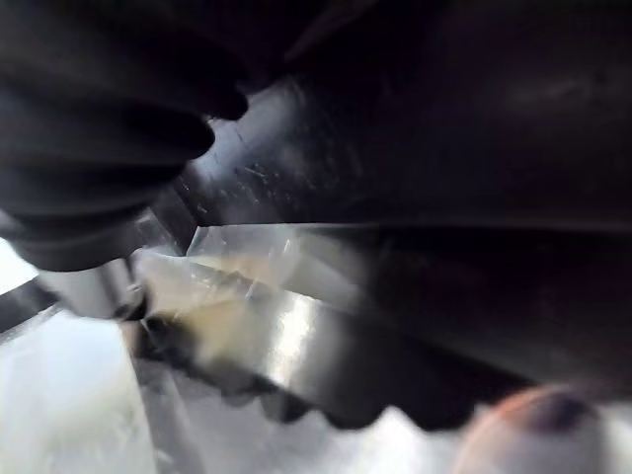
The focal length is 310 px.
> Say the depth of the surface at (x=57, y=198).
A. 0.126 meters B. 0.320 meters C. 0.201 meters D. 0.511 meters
A. 0.126 meters
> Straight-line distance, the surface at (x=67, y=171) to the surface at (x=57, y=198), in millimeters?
15 millimeters
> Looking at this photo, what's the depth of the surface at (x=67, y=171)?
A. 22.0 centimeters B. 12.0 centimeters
B. 12.0 centimeters
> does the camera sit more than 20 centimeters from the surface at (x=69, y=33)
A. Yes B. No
B. No
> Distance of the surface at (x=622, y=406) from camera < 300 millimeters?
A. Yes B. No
A. Yes
